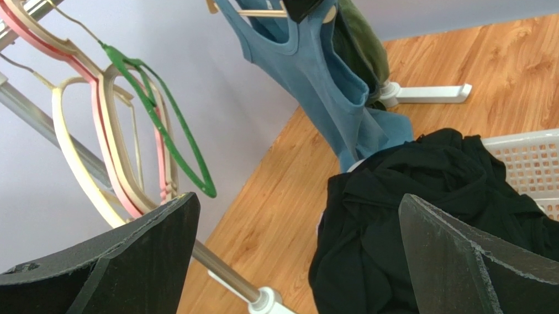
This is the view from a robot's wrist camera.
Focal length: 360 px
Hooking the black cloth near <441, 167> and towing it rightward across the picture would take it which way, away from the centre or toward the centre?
Away from the centre
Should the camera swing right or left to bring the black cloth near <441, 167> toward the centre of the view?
Right
